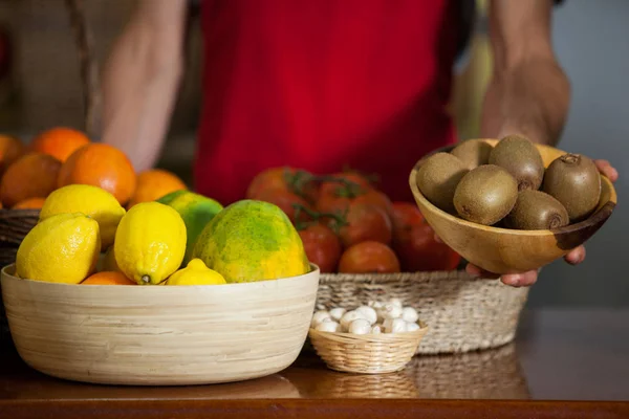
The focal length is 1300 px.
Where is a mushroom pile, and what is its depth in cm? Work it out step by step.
Position in the image: (368, 318)
Endpoints: (311, 322), (418, 316)
Size in the image = √((418 - 311)² + (322 - 316)²) = 107 px
Physical size ≈ 11.5 cm
Distance from the camera = focal length × physical size / size in the image = 1300 × 11.5 / 107 = 139.7 cm
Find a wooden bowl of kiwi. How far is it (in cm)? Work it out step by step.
Position in the image: (511, 200)
Endpoints: (412, 190), (613, 208)
Size in the image = √((613 - 412)² + (208 - 190)²) = 202 px
Physical size ≈ 21.4 cm
Distance from the camera = focal length × physical size / size in the image = 1300 × 21.4 / 202 = 137.7 cm
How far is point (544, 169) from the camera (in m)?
1.451
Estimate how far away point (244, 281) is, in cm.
129.9
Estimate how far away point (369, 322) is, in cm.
138.1
